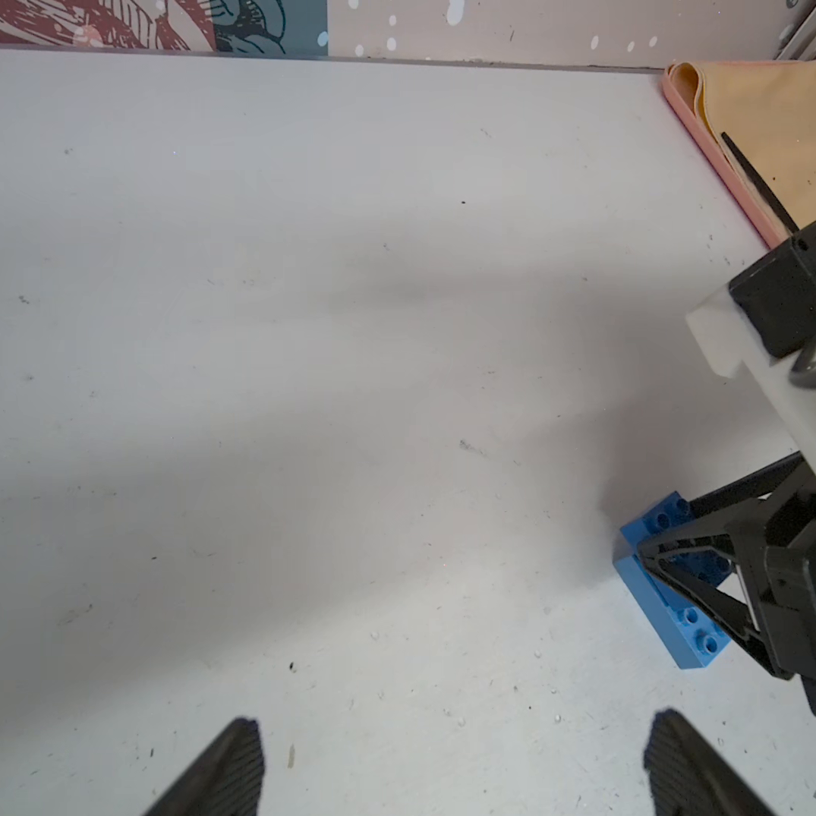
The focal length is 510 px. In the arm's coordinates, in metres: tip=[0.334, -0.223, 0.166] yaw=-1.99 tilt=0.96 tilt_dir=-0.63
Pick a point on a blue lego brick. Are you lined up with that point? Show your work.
Blue lego brick: pixel (688, 631)
Where the gripper would land if lowered vertically: (352, 725)
Gap right in the picture ≈ 0.158 m
Gap up in the picture ≈ 0.038 m
Picture right, in the arm's axes = (cos(yaw), sin(yaw)) = (cos(-1.99), sin(-1.99)) = (-0.407, -0.913)
Picture up, in the arm's axes = (-sin(yaw), cos(yaw)) = (0.913, -0.407)
Move = gap right · picture right + gap up · picture up = 0.158 · (-0.407, -0.913) + 0.038 · (0.913, -0.407) = (-0.030, -0.160) m
Target = tip + move = (0.334, -0.223) + (-0.030, -0.160) = (0.304, -0.383) m
Length of the move = √((-0.030)² + (-0.160)²) = 0.163 m
Lined up (within 0.02 m)? 0.163 ≥ 0.02, so no
